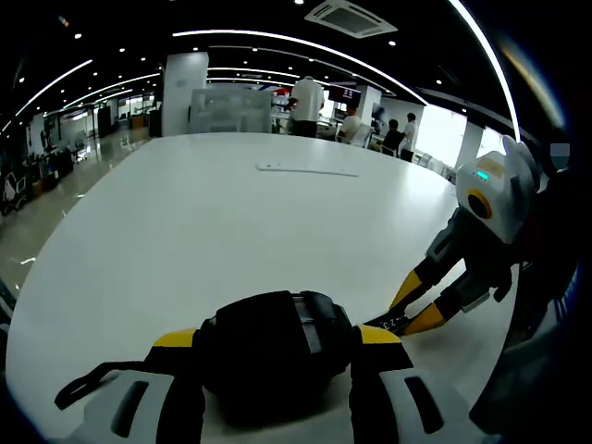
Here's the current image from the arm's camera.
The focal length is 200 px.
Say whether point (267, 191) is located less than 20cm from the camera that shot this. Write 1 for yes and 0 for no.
0
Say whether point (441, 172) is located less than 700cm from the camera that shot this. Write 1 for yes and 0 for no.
1
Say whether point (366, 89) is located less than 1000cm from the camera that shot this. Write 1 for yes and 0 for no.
1
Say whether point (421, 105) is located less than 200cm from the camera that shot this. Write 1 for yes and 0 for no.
0
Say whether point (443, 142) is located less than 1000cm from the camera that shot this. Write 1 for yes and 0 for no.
1
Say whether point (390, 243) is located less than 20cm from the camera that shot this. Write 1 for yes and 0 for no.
0
